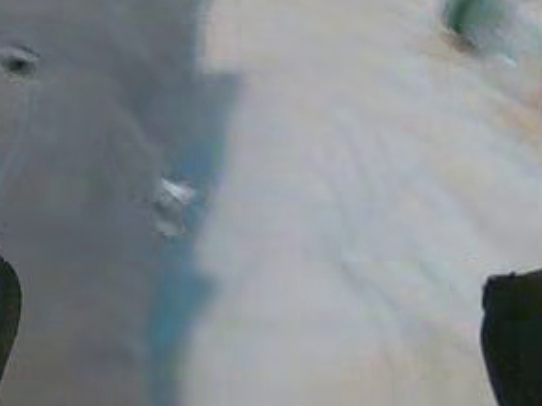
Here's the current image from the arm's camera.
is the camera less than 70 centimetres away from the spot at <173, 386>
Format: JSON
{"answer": true}
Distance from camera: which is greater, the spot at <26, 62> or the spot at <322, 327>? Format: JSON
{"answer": "spot at <322, 327>"}
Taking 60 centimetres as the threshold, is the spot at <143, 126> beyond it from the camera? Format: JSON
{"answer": false}
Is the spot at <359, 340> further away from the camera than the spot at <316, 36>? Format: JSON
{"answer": false}
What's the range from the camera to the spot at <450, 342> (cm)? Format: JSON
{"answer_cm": 33.1}
